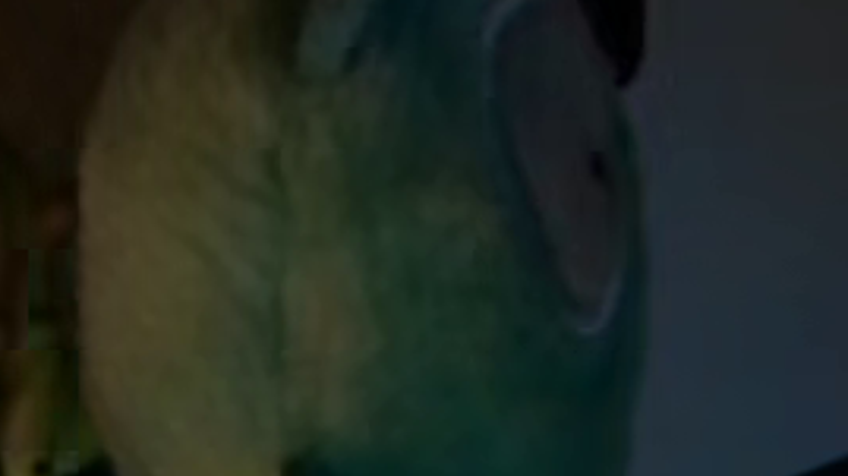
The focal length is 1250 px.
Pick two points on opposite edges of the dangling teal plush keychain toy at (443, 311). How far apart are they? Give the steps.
True span ≈ 3.8 cm
Endpoints: (103, 99), (630, 427)
Apparent span = √((630 - 103)² + (427 - 99)²) = 621 px
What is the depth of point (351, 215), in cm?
6.3
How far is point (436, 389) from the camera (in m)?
0.07
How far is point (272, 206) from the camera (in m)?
0.06
